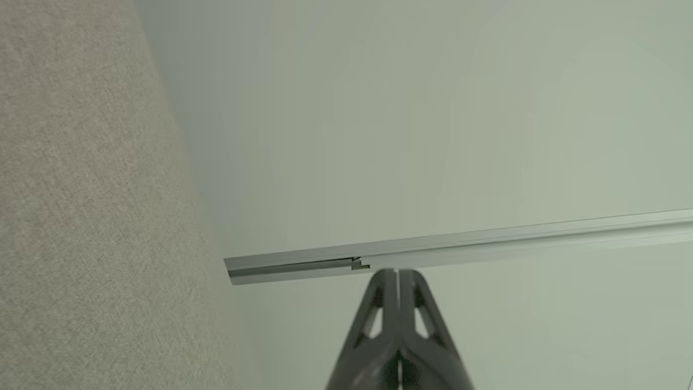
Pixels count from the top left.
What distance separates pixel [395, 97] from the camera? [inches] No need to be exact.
26in
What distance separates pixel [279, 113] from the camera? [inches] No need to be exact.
27in
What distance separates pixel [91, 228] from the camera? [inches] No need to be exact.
10in
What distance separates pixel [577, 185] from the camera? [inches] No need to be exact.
28in
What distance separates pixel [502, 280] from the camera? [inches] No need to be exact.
32in
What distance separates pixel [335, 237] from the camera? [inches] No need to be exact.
30in
